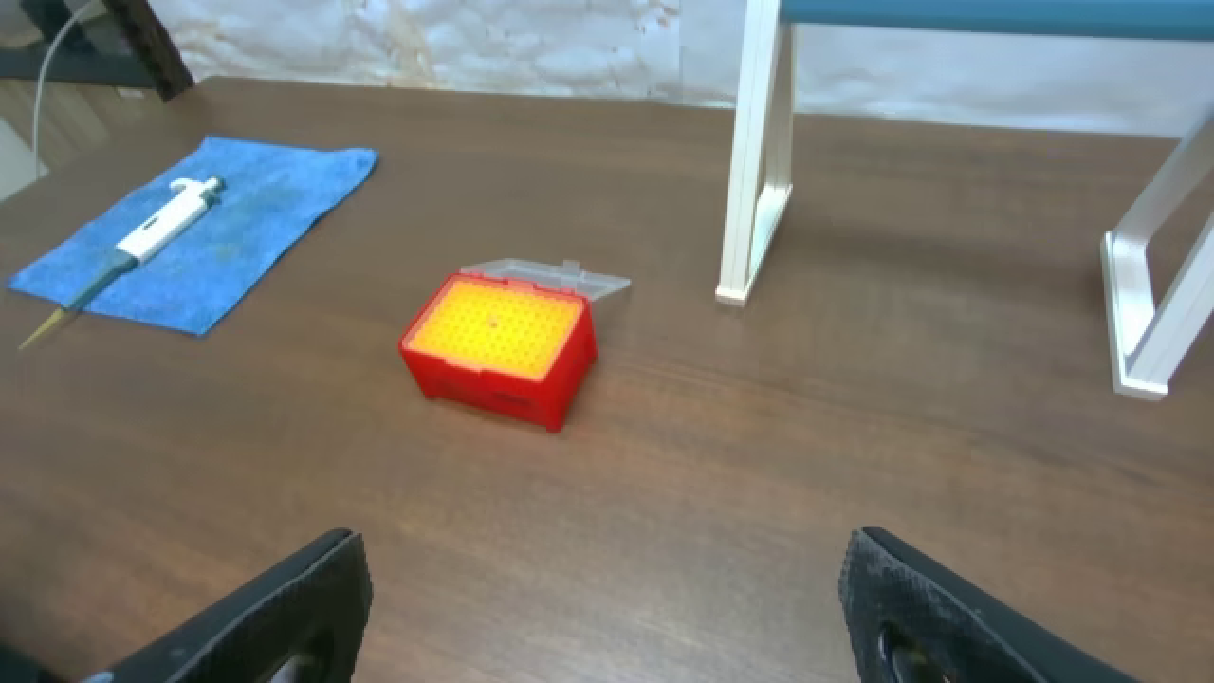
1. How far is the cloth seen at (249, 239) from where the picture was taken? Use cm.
67.0 cm.
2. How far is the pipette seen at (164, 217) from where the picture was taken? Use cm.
70.0 cm.
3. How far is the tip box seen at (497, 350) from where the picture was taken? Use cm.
43.8 cm.
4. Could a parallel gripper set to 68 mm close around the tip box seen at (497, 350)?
No.
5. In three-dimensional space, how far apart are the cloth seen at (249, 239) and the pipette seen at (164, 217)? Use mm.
123 mm.
